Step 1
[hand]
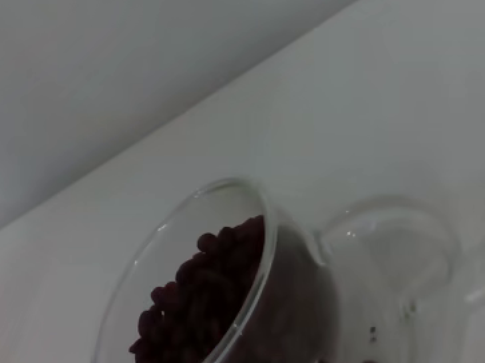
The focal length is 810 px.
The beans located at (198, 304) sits two hundred twenty-four millimetres from the camera.
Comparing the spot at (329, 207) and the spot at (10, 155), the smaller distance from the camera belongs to the spot at (329, 207).
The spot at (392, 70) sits three hundred thirty-nine millimetres from the camera.
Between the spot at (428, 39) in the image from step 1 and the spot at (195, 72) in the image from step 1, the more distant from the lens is the spot at (195, 72) in the image from step 1.
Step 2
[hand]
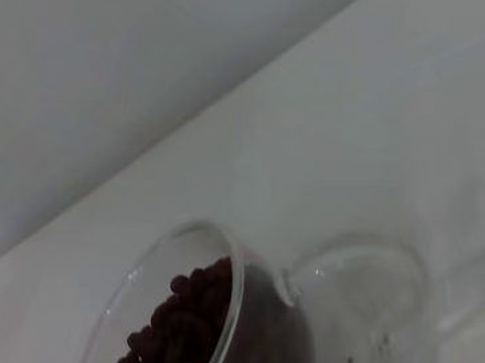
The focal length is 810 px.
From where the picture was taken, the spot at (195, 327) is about two hundred twenty-three millimetres away.
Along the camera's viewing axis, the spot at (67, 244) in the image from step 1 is four hundred sixty-five millimetres out.
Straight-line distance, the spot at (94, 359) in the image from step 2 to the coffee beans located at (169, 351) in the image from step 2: thirty millimetres.
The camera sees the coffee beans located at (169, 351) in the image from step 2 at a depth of two hundred twenty-seven millimetres.
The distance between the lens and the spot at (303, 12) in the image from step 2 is four hundred thirty-seven millimetres.
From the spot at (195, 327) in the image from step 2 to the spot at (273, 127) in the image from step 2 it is one hundred seventy-six millimetres.
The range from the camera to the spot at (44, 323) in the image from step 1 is four hundred eighteen millimetres.
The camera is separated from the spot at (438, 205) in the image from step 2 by two hundred seventy-one millimetres.
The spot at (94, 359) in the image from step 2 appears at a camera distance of two hundred forty-three millimetres.
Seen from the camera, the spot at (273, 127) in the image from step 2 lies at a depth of three hundred eighty-four millimetres.
